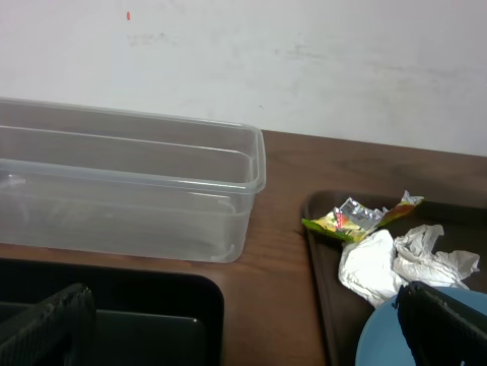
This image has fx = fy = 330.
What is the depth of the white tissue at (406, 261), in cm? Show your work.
Physical size ≈ 11.2 cm
Edge pixels: (339, 276), (457, 251)
Size in pixels = √((457 − 339)² + (276 − 251)²) = 121 px
Distance from the camera = focal length × physical size ÷ size in pixels = 330 × 11.2 ÷ 121 = 30.5 cm
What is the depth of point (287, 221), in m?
0.394
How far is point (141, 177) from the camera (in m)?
0.258
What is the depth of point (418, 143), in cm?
62.4
